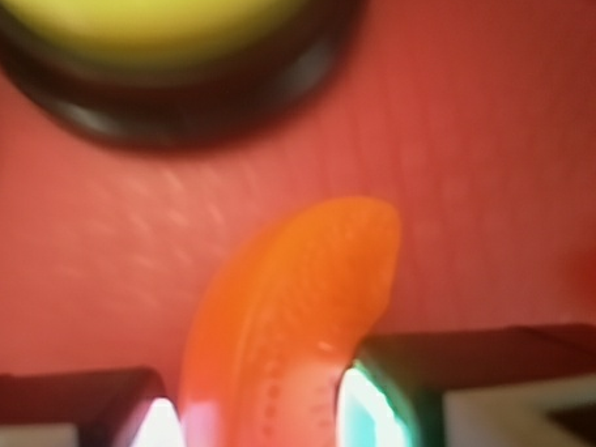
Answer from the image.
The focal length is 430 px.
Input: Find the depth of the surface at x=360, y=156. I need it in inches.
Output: 3.9 inches
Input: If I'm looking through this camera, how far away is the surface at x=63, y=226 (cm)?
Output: 9.1 centimetres
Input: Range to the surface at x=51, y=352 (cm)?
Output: 8.7 centimetres
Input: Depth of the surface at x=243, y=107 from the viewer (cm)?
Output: 8.8 centimetres
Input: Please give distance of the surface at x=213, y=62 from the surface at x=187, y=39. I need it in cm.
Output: 0.7 centimetres
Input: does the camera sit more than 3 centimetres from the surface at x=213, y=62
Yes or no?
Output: Yes
